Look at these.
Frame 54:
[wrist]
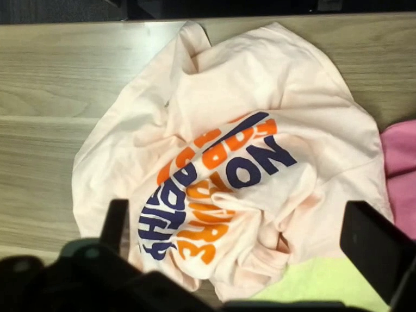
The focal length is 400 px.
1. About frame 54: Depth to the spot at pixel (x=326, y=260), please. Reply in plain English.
About 42.9 cm.
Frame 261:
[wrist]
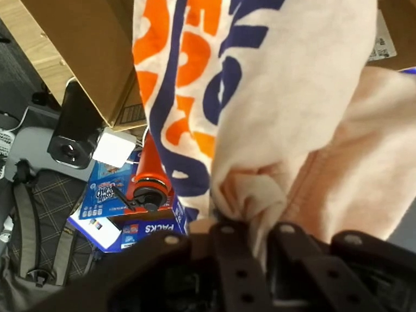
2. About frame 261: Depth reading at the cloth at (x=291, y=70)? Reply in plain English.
The cloth at (x=291, y=70) sits about 14.6 cm away.
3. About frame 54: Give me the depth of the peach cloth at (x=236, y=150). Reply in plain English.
I'd say 36.7 cm.
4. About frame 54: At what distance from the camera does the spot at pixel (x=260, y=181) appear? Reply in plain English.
Around 34.6 cm.
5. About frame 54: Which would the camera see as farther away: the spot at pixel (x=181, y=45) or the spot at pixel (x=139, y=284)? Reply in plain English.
Farther: the spot at pixel (x=181, y=45)
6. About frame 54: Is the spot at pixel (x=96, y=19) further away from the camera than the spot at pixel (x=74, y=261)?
yes
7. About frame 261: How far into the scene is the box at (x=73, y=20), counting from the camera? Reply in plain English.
55.3 cm, roughly.
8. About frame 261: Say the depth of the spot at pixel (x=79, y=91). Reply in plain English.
Roughly 87.4 cm from the viewpoint.
